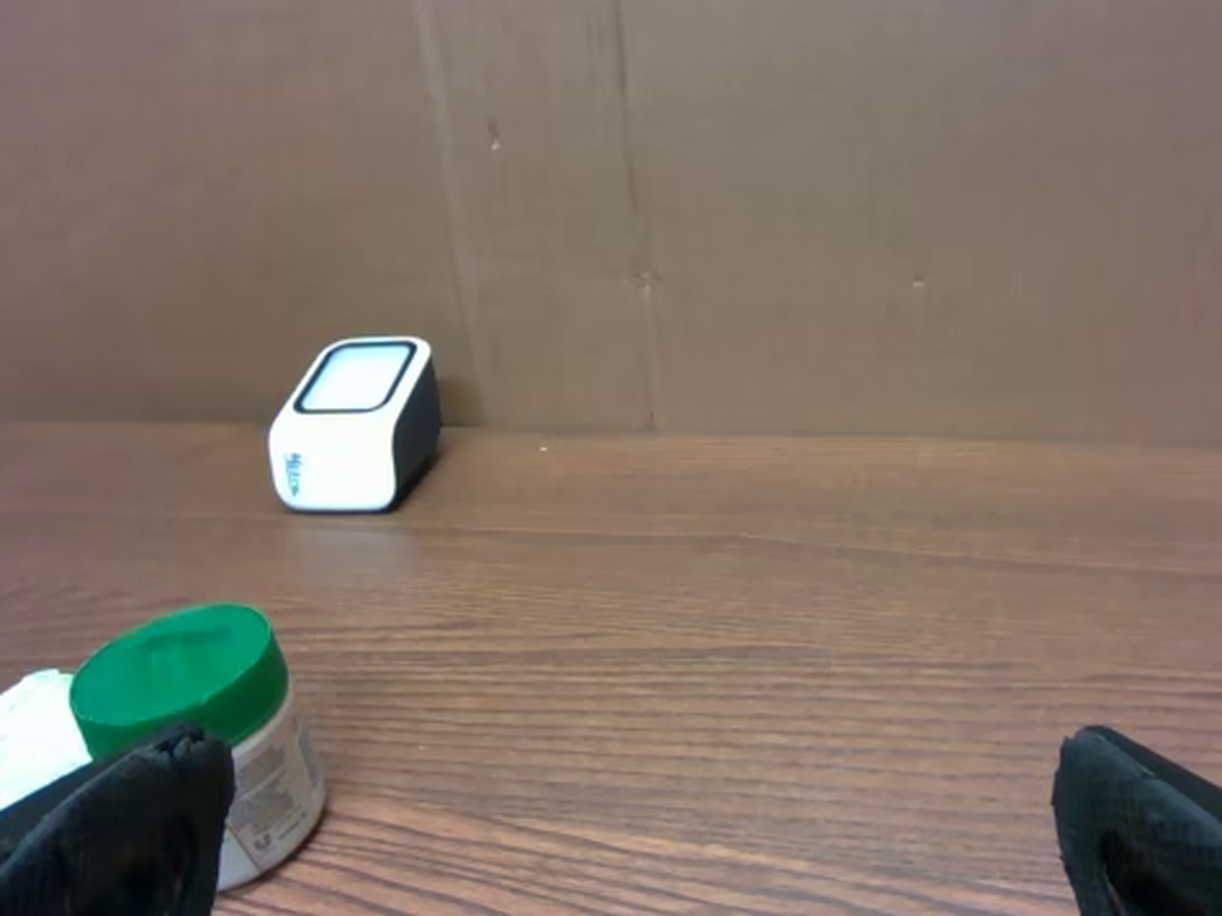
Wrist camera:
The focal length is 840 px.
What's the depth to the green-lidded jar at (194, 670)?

About 28.6 cm

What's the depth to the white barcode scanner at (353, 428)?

About 54.9 cm

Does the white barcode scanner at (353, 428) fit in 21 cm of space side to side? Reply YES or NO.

YES

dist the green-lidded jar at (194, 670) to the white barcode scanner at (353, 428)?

About 28.3 cm

